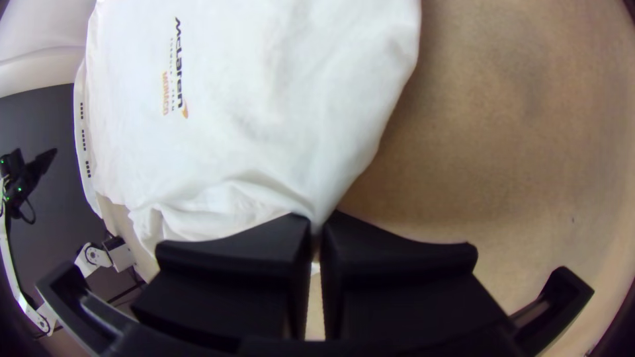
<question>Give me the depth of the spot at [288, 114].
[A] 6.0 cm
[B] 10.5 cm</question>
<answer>B</answer>
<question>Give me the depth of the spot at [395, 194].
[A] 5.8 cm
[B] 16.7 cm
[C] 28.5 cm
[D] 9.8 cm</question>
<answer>D</answer>
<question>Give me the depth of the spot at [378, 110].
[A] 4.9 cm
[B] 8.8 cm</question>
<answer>B</answer>
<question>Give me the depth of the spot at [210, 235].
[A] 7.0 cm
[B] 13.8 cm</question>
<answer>B</answer>
